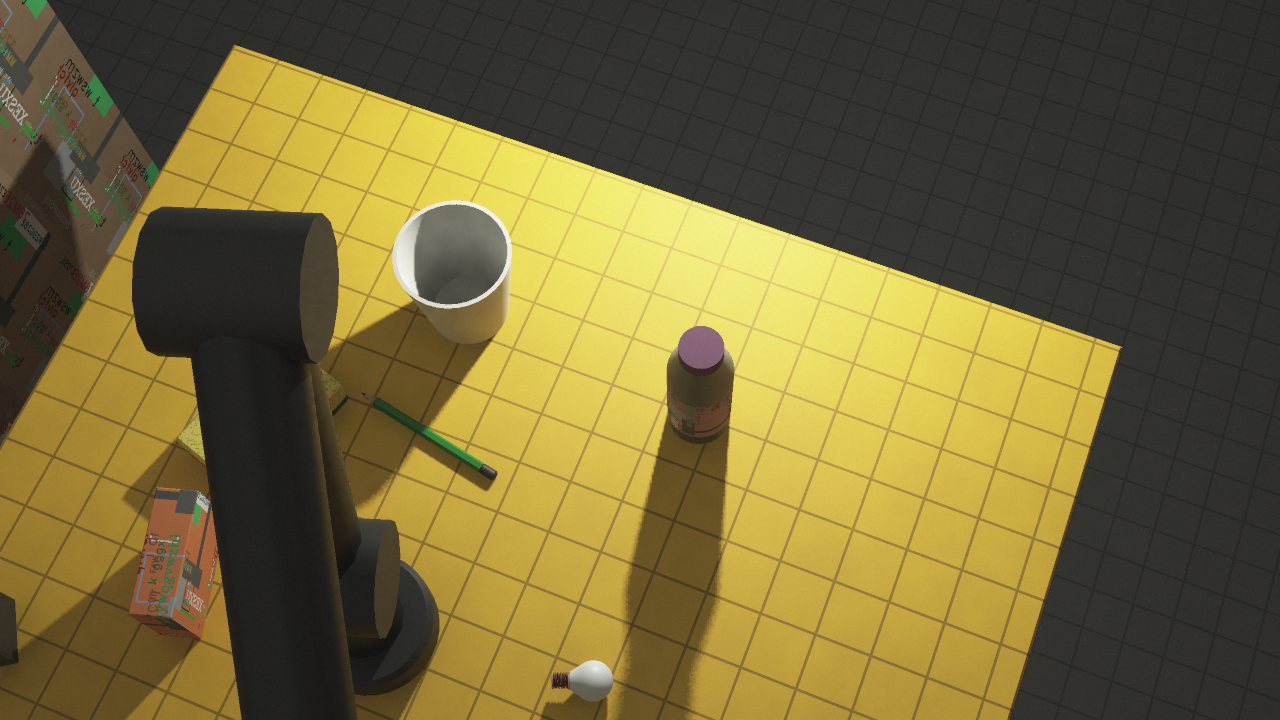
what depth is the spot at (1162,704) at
1.649 m
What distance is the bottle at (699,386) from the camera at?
0.976 m
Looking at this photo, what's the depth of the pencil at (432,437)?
1.068 m
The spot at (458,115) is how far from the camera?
1.954 m
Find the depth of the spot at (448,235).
1.072 m
